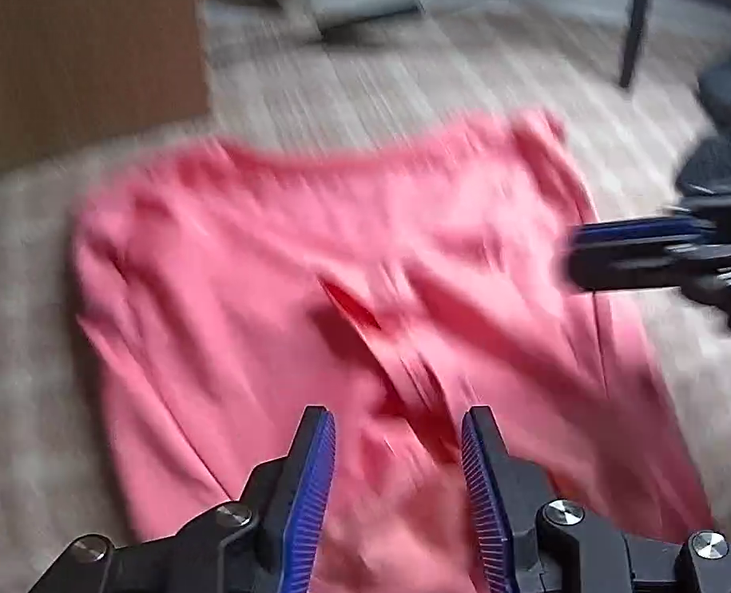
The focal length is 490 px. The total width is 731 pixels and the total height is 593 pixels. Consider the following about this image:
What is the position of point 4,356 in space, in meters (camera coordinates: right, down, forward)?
(-0.169, 0.029, 0.183)

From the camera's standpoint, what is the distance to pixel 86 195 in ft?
0.739

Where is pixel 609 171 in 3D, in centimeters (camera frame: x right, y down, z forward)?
(15.8, -8.1, 28.4)

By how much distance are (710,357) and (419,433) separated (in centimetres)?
17.6

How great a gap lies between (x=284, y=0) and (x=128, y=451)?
305 mm

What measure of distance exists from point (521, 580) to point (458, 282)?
166mm

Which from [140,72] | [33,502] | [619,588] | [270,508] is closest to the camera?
[619,588]

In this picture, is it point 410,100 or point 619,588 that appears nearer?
point 619,588

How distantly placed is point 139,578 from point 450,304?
171mm

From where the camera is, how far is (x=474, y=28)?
33.6cm

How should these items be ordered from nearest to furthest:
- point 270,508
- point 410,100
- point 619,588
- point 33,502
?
point 619,588, point 270,508, point 33,502, point 410,100

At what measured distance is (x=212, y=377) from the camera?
7.12 inches

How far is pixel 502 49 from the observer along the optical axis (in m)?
0.327

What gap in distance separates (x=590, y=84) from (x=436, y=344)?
26.4 centimetres

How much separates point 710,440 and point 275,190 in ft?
0.832

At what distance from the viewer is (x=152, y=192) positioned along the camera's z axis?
206 millimetres

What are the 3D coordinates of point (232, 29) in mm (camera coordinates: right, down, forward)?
(-95, -182, 294)

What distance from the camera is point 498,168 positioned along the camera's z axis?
0.267 metres

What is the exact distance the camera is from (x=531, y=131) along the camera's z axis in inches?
11.09

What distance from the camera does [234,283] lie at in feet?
0.659

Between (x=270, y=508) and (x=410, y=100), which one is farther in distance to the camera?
(x=410, y=100)

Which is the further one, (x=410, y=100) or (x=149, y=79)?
(x=410, y=100)

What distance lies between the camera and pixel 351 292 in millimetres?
211
